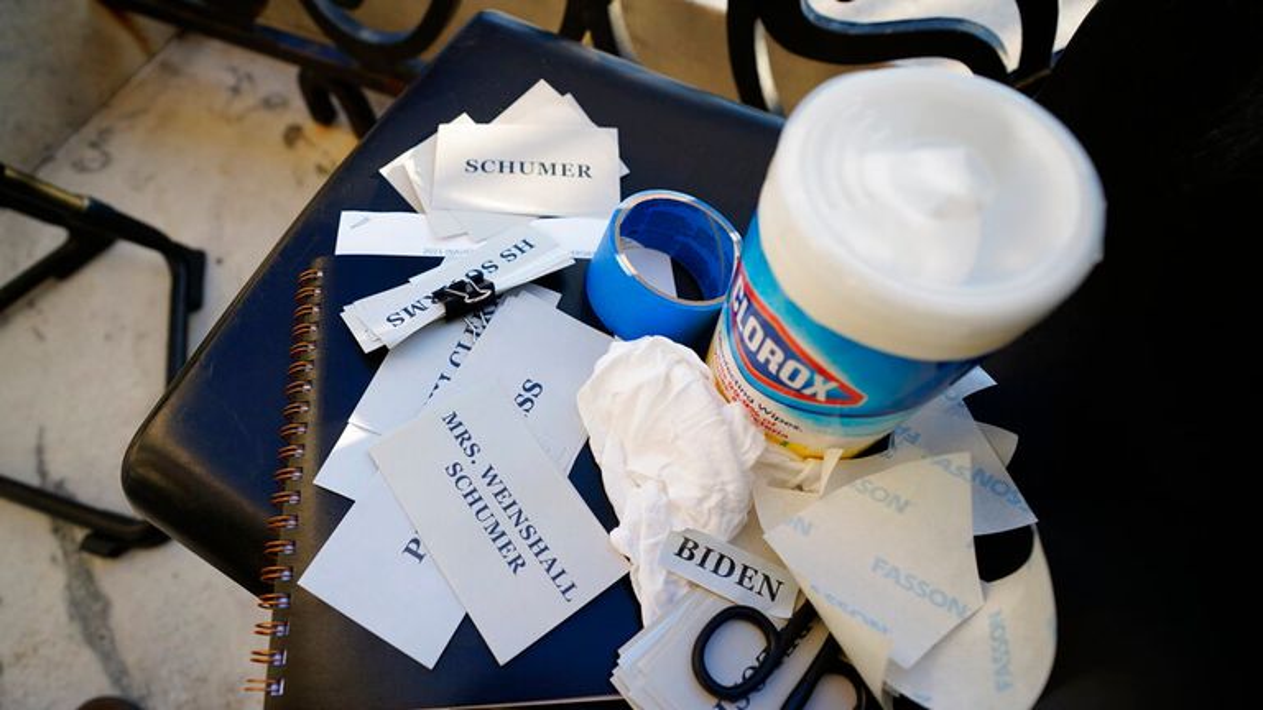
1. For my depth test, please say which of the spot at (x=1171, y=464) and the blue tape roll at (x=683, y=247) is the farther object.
the blue tape roll at (x=683, y=247)
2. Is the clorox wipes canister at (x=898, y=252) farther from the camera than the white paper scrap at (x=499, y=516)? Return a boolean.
false
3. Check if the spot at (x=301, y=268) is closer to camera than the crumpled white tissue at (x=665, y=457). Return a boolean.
false
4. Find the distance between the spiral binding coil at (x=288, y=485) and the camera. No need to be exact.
19 inches
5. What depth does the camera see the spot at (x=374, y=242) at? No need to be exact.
22 inches
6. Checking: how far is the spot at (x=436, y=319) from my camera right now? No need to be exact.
20 inches
